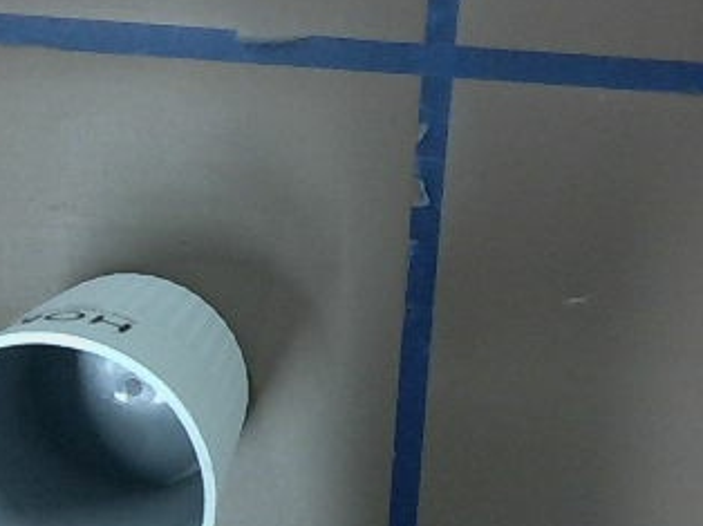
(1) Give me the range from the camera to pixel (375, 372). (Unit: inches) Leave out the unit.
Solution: 13.6
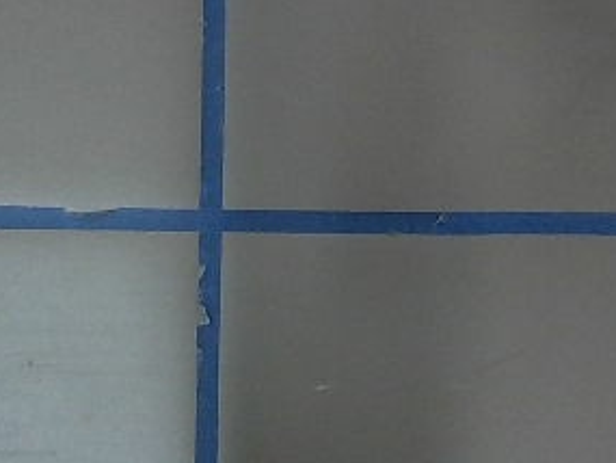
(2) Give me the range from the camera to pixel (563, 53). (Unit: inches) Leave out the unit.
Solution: 17.5
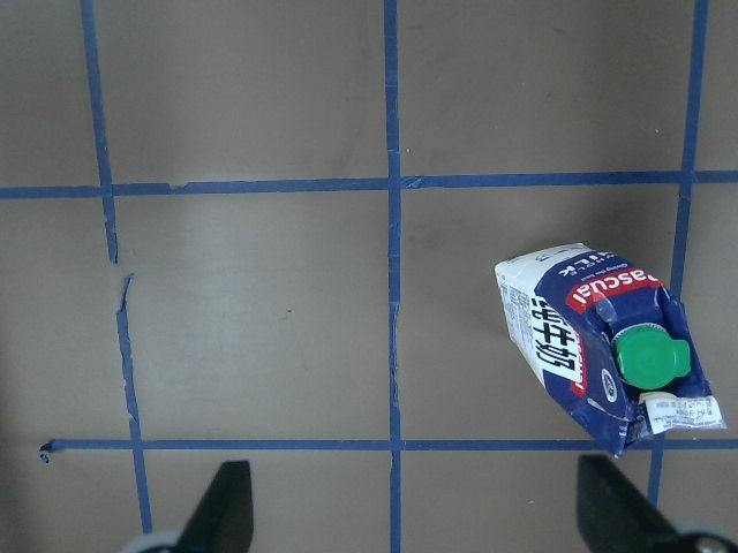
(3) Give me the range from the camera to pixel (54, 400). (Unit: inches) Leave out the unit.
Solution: 19.7
